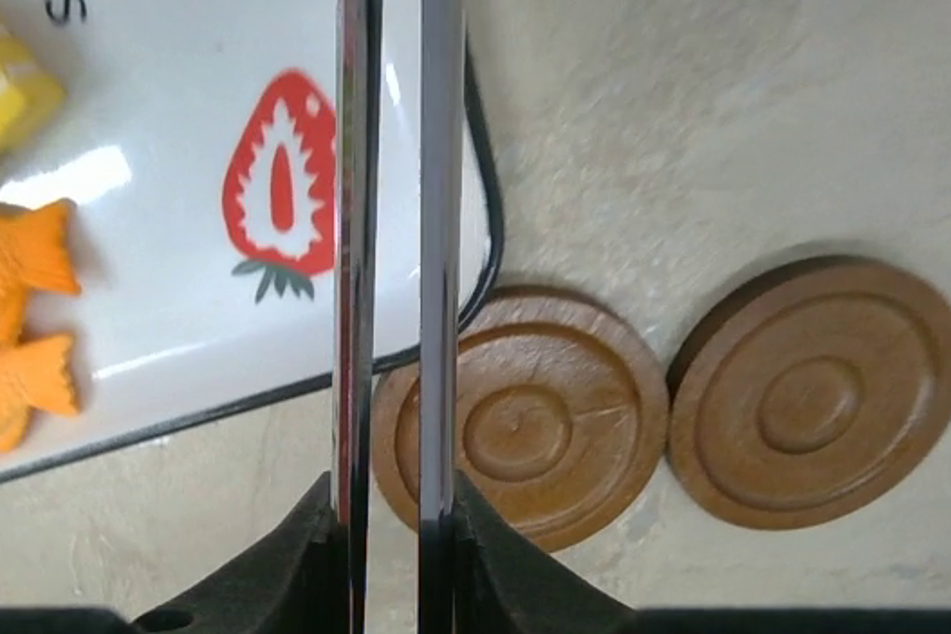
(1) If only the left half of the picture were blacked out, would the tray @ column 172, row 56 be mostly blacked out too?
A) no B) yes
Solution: B) yes
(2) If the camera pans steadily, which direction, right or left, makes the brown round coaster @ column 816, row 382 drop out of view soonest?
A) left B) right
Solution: A) left
